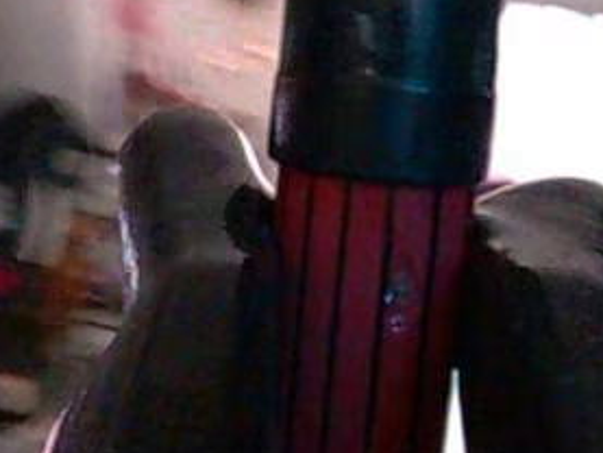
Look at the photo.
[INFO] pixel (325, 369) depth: 8.5 cm
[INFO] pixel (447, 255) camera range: 8.9 cm
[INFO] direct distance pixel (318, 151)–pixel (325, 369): 2.1 cm
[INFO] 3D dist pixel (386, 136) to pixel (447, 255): 1.4 cm
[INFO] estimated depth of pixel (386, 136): 8.5 cm
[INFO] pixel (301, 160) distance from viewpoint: 8.8 cm
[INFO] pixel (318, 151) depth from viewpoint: 8.7 cm
